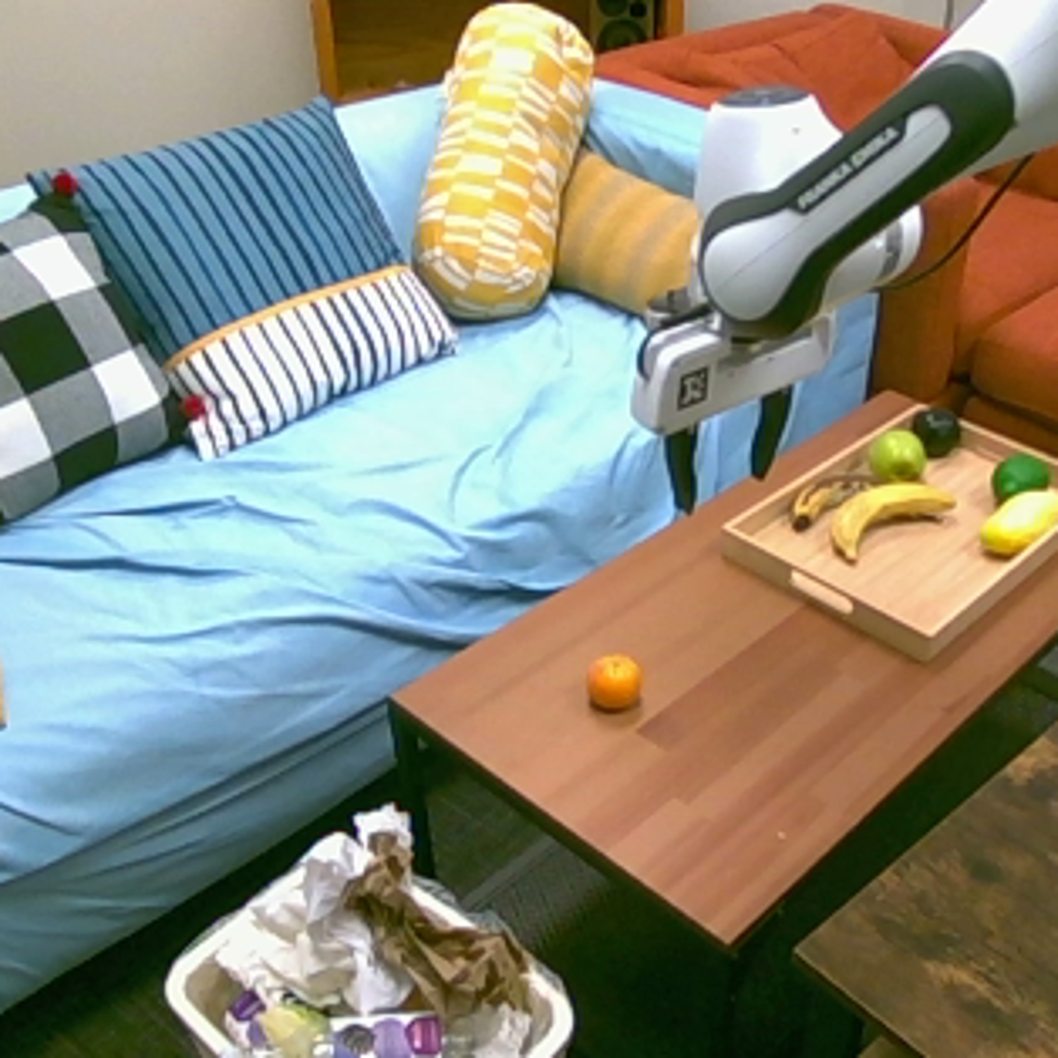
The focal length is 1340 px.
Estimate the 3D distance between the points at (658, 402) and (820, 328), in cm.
17.4
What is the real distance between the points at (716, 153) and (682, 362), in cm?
15.8
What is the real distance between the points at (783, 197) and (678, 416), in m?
0.250
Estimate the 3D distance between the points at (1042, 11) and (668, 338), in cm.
38.0
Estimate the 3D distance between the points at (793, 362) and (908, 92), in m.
0.362
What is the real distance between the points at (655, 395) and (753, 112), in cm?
22.2
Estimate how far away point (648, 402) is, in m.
1.044
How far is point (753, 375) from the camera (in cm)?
109.8
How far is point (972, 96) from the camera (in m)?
0.762
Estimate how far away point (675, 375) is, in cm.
103.7
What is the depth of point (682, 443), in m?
1.095
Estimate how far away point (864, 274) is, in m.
0.929
